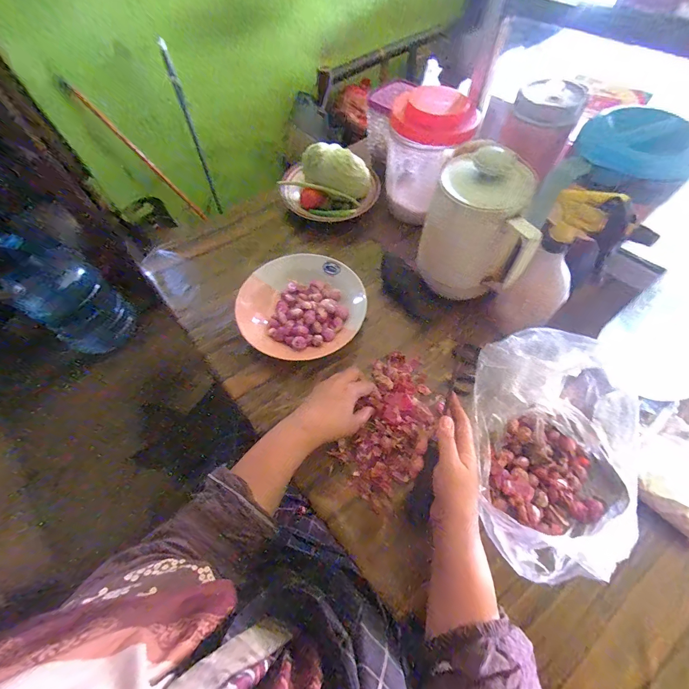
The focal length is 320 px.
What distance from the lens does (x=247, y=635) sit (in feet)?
0.791

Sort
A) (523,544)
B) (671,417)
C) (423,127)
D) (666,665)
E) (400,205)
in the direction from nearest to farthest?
(523,544) < (666,665) < (671,417) < (423,127) < (400,205)

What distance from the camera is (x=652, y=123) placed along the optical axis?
35.2 centimetres

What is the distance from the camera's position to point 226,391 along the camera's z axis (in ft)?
1.546

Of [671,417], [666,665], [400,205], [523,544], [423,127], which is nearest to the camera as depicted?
[523,544]

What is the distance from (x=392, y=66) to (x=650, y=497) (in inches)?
83.08

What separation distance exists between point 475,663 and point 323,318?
414 millimetres

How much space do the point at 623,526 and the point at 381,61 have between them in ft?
6.986

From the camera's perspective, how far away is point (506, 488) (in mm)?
386

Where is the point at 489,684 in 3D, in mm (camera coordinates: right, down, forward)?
(123, 290, 275)

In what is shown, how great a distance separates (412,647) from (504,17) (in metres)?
0.785

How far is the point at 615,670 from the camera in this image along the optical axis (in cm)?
33.2

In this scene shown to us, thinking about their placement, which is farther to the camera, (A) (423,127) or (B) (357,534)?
(A) (423,127)

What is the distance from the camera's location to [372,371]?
0.485m

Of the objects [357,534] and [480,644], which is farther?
[357,534]

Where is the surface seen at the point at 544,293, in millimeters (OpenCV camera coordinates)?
(271, -69, 437)

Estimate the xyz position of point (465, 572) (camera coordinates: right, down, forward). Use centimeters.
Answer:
(12.1, 22.8, 32.2)

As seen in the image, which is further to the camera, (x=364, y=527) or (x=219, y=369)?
(x=219, y=369)

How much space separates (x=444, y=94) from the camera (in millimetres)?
494

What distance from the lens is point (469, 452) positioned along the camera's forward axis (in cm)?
35.4

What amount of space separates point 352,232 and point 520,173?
13.24 inches

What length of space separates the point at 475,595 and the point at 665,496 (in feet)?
0.833

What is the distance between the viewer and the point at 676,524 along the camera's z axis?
36.0 cm
